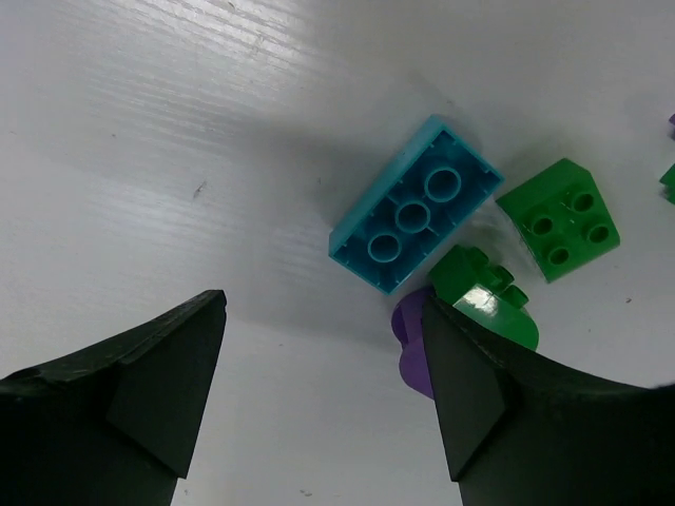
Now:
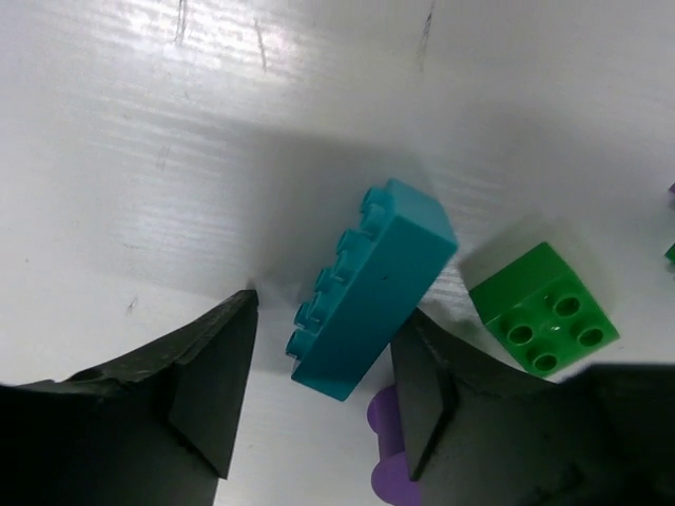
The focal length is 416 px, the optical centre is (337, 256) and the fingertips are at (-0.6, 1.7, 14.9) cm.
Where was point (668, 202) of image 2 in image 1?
[668, 132]
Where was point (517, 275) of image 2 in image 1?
[541, 182]
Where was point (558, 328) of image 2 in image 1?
[573, 222]
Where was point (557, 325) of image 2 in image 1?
[573, 219]
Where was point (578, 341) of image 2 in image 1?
[588, 238]
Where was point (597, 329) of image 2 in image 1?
[604, 227]
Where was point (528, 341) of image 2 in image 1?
[548, 233]
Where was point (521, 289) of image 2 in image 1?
[544, 190]
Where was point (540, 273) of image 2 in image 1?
[561, 178]
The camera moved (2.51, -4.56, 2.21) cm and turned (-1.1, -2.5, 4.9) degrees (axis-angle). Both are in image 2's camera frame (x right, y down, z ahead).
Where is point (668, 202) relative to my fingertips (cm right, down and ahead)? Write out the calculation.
Match in image 1: (668, 132)
Lens distortion: small
Without the rotation = (668, 132) rotated by (1.1, 2.5, -4.9) degrees = (688, 89)
Disparity in y = 89 - 202 = -113 px
Pixels from centre = 89 - 256 = -167 px
Depth = (focal length · move down - pixels from centre · move ahead) / disparity = (416 · (-4.56) - (-167) · 2.21) / (-113) = (-1896.96 - (-369.07)) / (-113) = -1527.89 / (-113) = 13.5 cm
Right of the camera ≈ 10.9 cm
Down from the camera ≈ -1.8 cm
Offset = (right, down, depth) - fingertips = (10.9, -1.8, 13.5) - (-0.6, 1.7, 14.9) = (11.5, -3.5, -1.4) cm
Is that point where the fingertips would close? no
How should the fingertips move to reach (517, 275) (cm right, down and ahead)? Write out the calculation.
Match in image 1: (541, 182)
Lens distortion: small
Without the rotation = (541, 182) rotated by (1.1, 2.5, -4.9) degrees = (557, 154)
Disparity in y = 154 - 275 = -121 px
Pixels from centre = 154 - 256 = -102 px
Depth = (focal length · move down - pixels from centre · move ahead) / disparity = (416 · (-4.56) - (-102) · 2.21) / (-121) = (-1896.96 - (-225.42)) / (-121) = -1671.54 / (-121) = 13.8 cm
Right of the camera = (x - centre x) · depth / focal length = (517 - 337) · 13.8 / 416 = 6.0 cm
Down from the camera = (y - centre y) · depth / focal length = (275 - 256) · 13.8 / 416 = 0.6 cm
Offset = (right, down, depth) - fingertips = (6.0, 0.6, 13.8) - (-0.6, 1.7, 14.9) = (6.6, -1.1, -1.1) cm
Is that point where the fingertips would close? no
